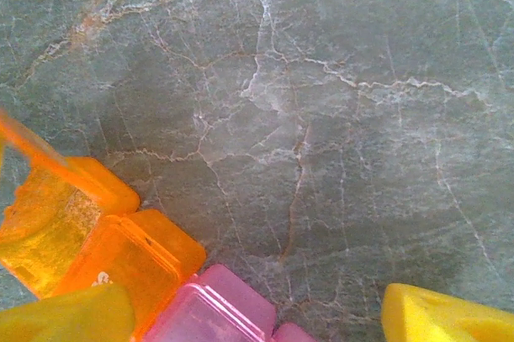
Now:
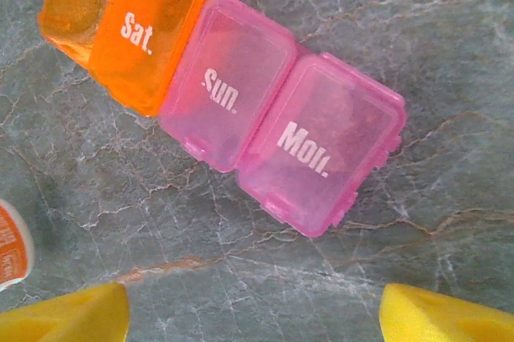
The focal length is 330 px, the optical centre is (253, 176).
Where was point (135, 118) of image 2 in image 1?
hidden
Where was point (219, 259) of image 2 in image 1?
out of view
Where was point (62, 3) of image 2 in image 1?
[24, 226]
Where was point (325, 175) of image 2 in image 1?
out of view
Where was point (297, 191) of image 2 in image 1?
out of view
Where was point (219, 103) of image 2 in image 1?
out of view
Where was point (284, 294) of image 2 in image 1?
out of view
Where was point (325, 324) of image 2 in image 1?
out of view
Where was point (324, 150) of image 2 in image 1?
out of view
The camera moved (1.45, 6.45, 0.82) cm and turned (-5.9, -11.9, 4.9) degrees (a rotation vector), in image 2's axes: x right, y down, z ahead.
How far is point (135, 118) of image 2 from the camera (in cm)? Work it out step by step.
Same point in image 1: hidden, so can't triangulate
Estimated depth ≈ 12.7 cm
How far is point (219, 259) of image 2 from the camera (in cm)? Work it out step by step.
Same point in image 1: out of view, so can't triangulate
Estimated depth ≈ 12.4 cm
